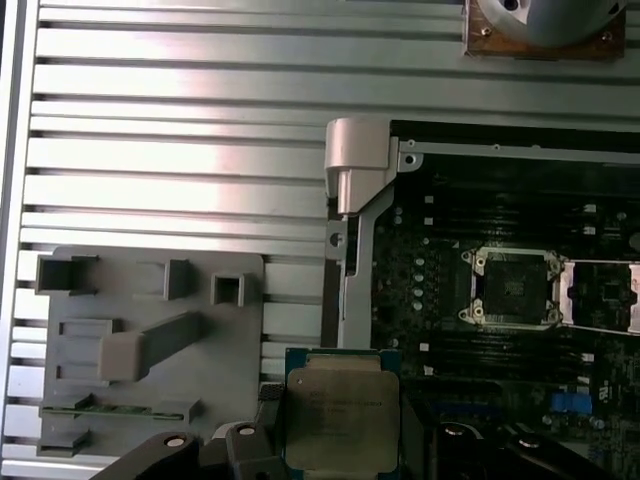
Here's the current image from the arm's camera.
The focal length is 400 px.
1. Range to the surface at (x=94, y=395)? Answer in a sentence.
From the lens, the surface at (x=94, y=395) is about 0.395m away.
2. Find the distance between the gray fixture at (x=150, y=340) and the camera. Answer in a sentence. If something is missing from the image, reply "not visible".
The distance from the camera to the gray fixture at (x=150, y=340) is 0.279m.
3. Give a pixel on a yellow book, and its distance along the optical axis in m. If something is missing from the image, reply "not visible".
not visible
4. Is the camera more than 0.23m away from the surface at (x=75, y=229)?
Yes
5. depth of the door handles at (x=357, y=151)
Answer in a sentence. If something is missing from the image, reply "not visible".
not visible
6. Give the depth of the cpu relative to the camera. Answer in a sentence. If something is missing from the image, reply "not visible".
The distance from the camera to the cpu is 0.149m.
